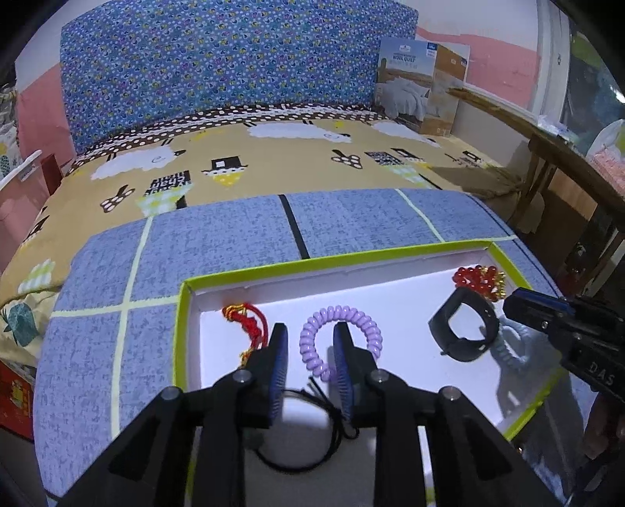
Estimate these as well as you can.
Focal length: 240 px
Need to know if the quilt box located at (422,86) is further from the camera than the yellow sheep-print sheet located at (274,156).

yes

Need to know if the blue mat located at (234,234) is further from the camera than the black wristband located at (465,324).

yes

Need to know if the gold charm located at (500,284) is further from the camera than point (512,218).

no

